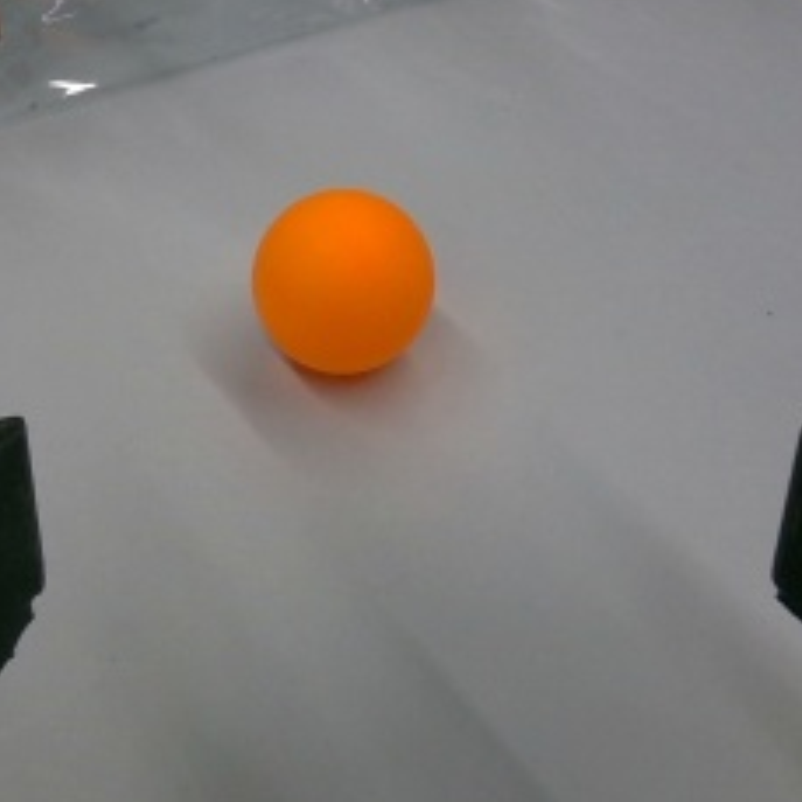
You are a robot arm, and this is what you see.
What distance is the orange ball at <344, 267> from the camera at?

0.153 metres.

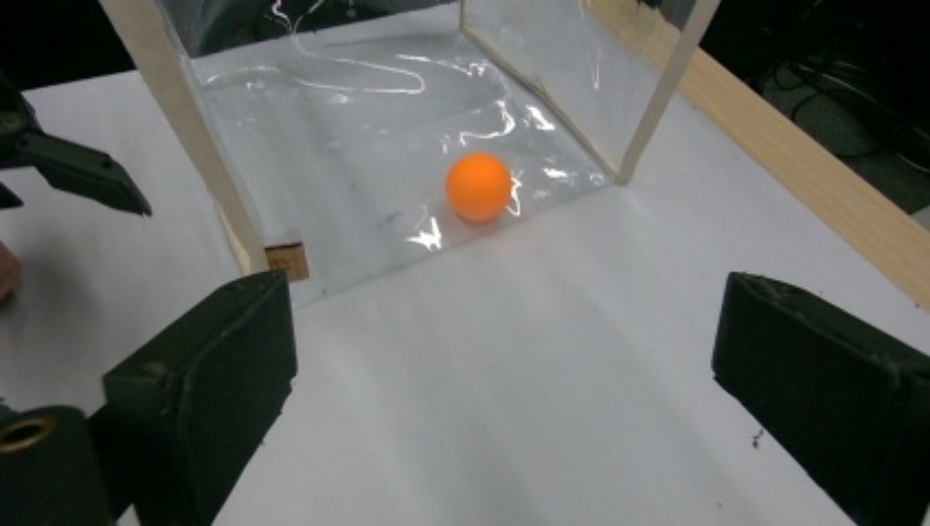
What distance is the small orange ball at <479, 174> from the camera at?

0.277 metres.

